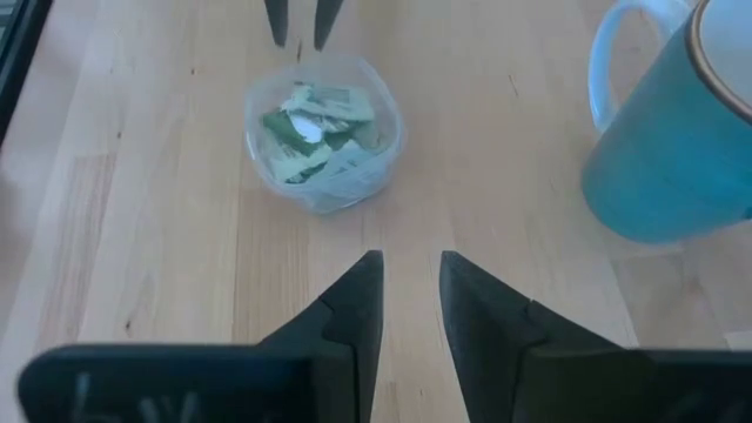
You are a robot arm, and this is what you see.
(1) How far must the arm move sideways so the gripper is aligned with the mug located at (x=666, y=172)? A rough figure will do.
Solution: right 0.13 meters
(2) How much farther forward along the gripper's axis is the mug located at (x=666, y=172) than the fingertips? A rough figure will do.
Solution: 0.08 meters
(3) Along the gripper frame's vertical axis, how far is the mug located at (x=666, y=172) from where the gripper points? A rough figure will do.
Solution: up 0.01 meters
